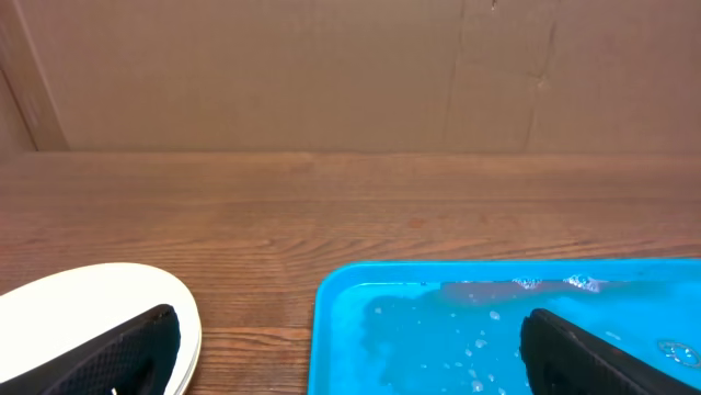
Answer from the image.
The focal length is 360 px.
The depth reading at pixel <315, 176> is 0.54 m.
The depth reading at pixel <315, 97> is 0.59 m.
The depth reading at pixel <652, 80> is 0.57 m.
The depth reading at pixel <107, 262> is 0.37 m.
